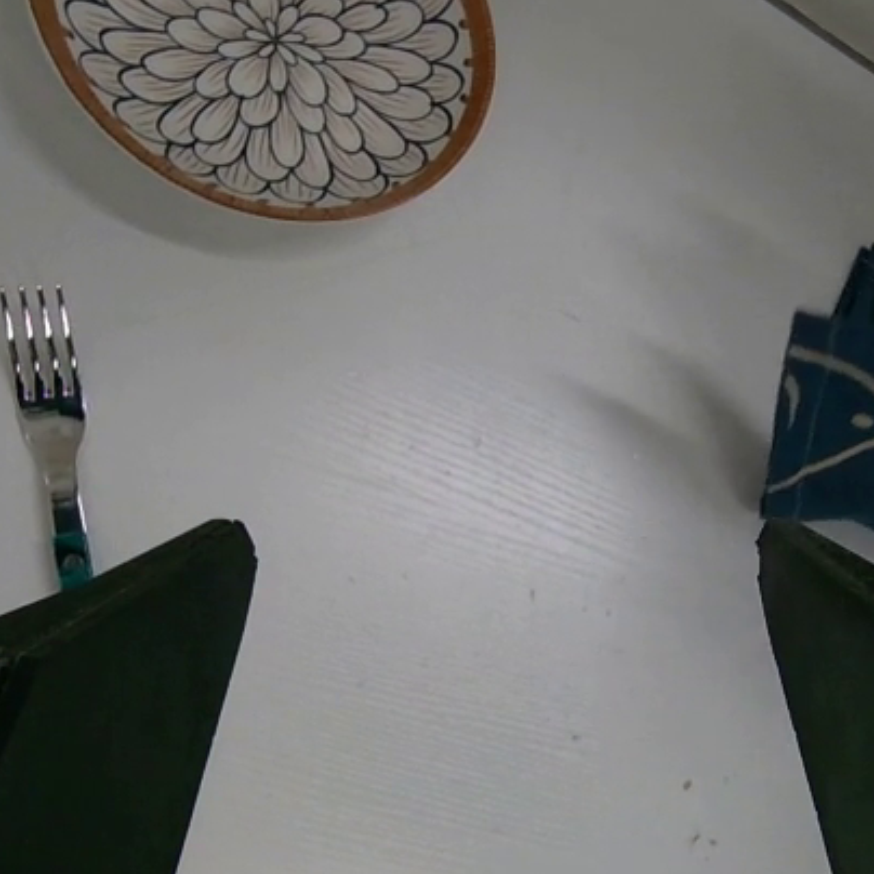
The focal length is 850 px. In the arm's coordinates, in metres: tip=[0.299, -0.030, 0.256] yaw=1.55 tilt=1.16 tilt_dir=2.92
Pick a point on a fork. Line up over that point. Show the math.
Fork: pixel (50, 401)
Spot straight below the gripper: (289, 597)
Error right in the image ≈ -0.101 m
Error up in the image ≈ 0.077 m
Image right, in the arm's axes = (cos(yaw), sin(yaw)) = (cos(1.55), sin(1.55)) = (0.021, 1.000)
Image up, in the arm's axes = (-sin(yaw), cos(yaw)) = (-1.000, 0.021)
Move = error right · image right + error up · image up = -0.101 · (0.021, 1.000) + 0.077 · (-1.000, 0.021) = (-0.079, -0.099) m
Target = tip + move = (0.299, -0.030) + (-0.079, -0.099) = (0.220, -0.129) m
Length of the move = √((-0.079)² + (-0.099)²) = 0.127 m
Lined up before moving (within 0.02 m)? 0.127 ≥ 0.02, so no
